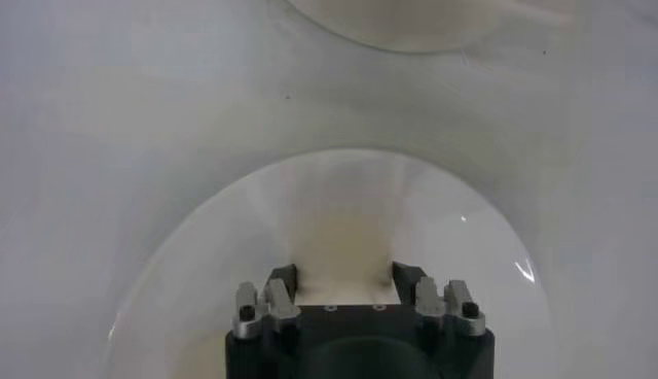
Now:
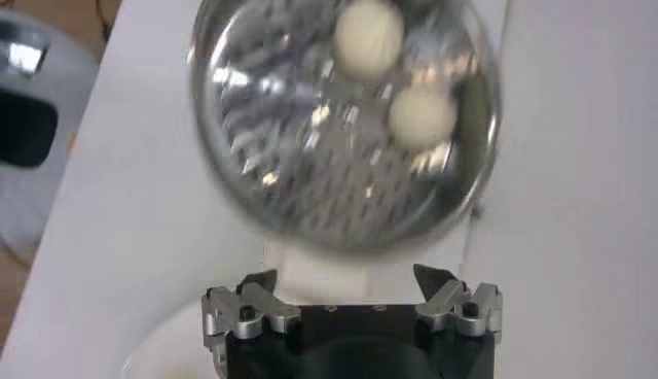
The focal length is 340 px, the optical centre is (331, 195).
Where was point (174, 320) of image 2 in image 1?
[198, 215]
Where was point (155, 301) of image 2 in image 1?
[157, 189]
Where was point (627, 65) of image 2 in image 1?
out of view
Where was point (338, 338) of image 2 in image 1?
on the gripper
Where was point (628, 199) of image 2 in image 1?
out of view
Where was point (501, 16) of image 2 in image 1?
out of view
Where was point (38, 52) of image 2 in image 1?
out of view
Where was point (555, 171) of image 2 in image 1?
out of view
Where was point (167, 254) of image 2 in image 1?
[162, 98]
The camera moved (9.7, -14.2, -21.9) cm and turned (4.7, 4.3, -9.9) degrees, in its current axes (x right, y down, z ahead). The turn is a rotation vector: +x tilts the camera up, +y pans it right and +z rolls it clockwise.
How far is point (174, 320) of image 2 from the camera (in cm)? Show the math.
In image 1: (198, 215)
Lens distortion: small
Without the rotation = (198, 215) rotated by (-4.7, -4.3, 9.9) degrees = (163, 218)
Shift in y = 218 - 320 = -102 px
Pixels from centre = 218 - 195 = 23 px
Depth = (focal length · move down - pixels from centre · move ahead) / shift = (340 · (-14.2) - 23 · (-21.9)) / (-102) = (-4828 - (-503.7)) / (-102) = -4324.3 / (-102) = 42.4 cm
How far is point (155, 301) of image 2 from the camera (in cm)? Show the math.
In image 1: (157, 189)
Lens distortion: small
Without the rotation = (157, 189) rotated by (-4.7, -4.3, 9.9) degrees = (125, 184)
Shift in y = 184 - 301 = -117 px
Pixels from centre = 184 - 195 = -11 px
Depth = (focal length · move down - pixels from centre · move ahead) / shift = (340 · (-14.2) - (-11) · (-21.9)) / (-117) = (-4828 - 240.9) / (-117) = -5068.9 / (-117) = 43.3 cm
